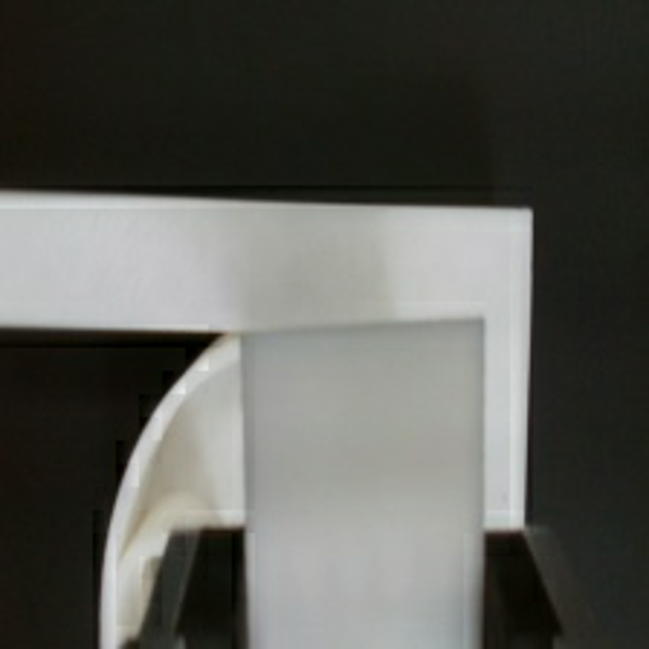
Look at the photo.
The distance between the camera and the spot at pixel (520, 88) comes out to 15 centimetres.
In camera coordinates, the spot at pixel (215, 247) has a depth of 13 centimetres.
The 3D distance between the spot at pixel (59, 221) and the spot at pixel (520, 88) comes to 14 centimetres.
